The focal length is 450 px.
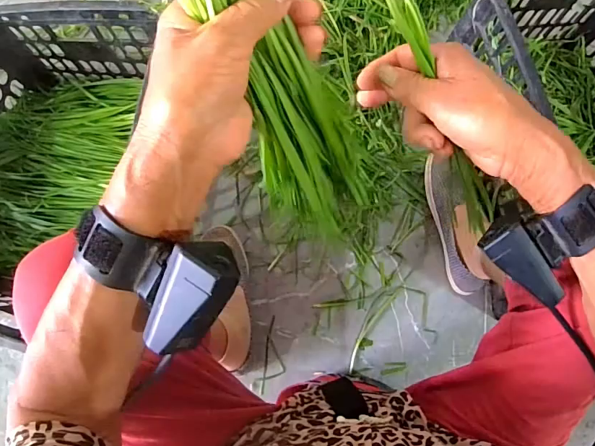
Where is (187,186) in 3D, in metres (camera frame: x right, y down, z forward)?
(-0.057, -0.019, 0.227)

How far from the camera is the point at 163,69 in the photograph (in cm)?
20.2

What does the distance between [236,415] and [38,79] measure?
0.66 metres

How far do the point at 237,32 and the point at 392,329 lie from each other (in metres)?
0.59

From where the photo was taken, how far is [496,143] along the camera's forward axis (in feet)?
0.78

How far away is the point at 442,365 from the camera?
674 mm

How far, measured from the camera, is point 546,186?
9.43 inches

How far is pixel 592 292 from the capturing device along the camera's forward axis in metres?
0.24

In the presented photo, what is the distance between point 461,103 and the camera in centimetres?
24.1

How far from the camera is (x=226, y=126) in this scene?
0.22m

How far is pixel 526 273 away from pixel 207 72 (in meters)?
0.23

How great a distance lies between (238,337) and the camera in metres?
0.60

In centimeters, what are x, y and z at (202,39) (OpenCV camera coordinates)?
(-4.5, -8.7, 19.5)

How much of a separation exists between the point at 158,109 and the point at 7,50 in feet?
2.03

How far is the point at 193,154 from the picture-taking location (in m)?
0.22

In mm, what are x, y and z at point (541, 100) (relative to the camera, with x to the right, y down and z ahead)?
(291, -137, 454)
